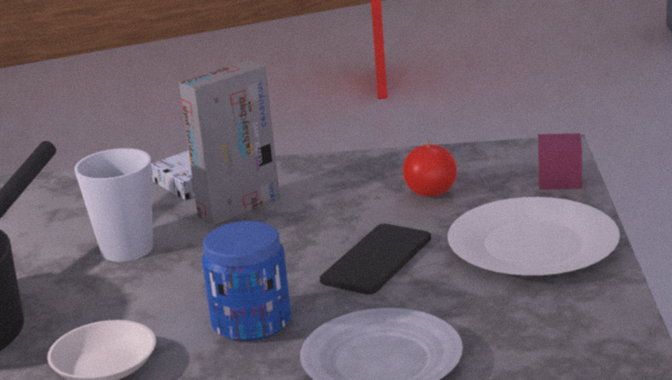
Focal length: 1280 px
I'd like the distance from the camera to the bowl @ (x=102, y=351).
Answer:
4.4ft
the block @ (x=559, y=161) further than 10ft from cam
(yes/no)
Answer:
No
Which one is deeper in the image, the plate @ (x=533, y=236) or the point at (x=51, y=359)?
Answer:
The plate @ (x=533, y=236)
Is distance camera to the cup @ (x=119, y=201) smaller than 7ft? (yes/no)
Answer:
Yes
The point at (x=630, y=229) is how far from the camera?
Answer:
11.0ft
